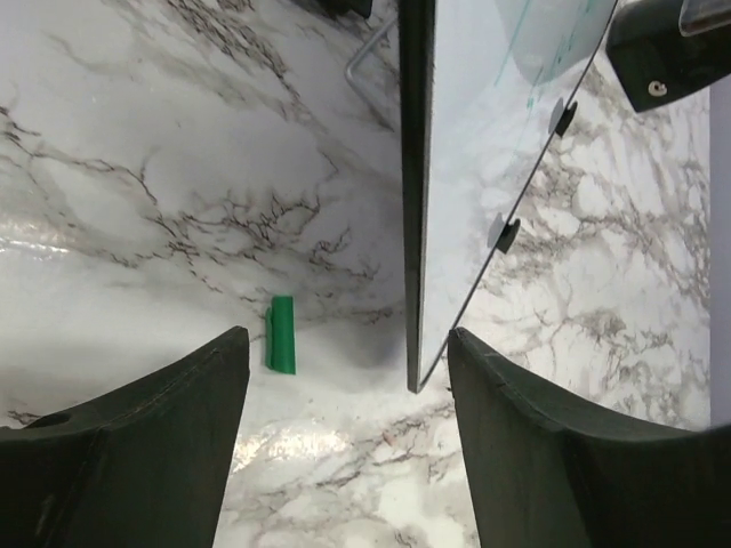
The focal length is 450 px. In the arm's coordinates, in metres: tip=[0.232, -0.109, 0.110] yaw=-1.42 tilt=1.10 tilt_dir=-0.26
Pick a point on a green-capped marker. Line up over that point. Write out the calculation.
Green-capped marker: pixel (280, 314)
Where the gripper would land: (235, 330)
Offset right in the picture ≈ 0.020 m
Offset up in the picture ≈ 0.008 m
Picture right, in the arm's axes = (cos(yaw), sin(yaw)) = (cos(-1.42), sin(-1.42)) = (0.150, -0.989)
Picture up, in the arm's axes = (-sin(yaw), cos(yaw)) = (0.989, 0.150)
Move = offset right × picture right + offset up × picture up = 0.020 × (0.150, -0.989) + 0.008 × (0.989, 0.150) = (0.011, -0.019) m
Target = tip + move = (0.232, -0.109) + (0.011, -0.019) = (0.243, -0.128) m
Distance to move = √(0.011² + (-0.019)²) = 0.022 m
Already lined up (within 0.02 m)? 0.022 ≥ 0.02, so no
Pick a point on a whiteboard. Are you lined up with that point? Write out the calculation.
Whiteboard: pixel (504, 63)
Where the gripper would land: (235, 330)
Offset right in the picture ≈ 0.025 m
Offset up in the picture ≈ 0.083 m
Picture right, in the arm's axes = (cos(yaw), sin(yaw)) = (cos(-1.42), sin(-1.42)) = (0.150, -0.989)
Picture up, in the arm's axes = (-sin(yaw), cos(yaw)) = (0.989, 0.150)
Move = offset right × picture right + offset up × picture up = 0.025 × (0.150, -0.989) + 0.083 × (0.989, 0.150) = (0.086, -0.012) m
Target = tip + move = (0.232, -0.109) + (0.086, -0.012) = (0.318, -0.121) m
Distance to move = √(0.086² + (-0.012)²) = 0.087 m
Lined up (within 0.02 m)? 0.087 ≥ 0.02, so no
